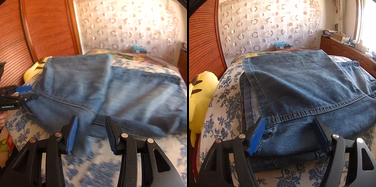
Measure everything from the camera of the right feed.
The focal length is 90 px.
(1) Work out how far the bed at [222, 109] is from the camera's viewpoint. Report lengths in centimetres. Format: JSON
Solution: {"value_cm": 16.4}
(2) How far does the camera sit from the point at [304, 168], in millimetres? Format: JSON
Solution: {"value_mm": 87}
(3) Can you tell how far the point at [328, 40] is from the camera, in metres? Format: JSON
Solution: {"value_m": 1.572}
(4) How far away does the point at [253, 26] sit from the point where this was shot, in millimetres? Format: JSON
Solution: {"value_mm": 1373}
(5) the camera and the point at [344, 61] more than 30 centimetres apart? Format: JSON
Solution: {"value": true}
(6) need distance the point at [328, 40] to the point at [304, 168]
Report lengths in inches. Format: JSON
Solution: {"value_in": 87.8}
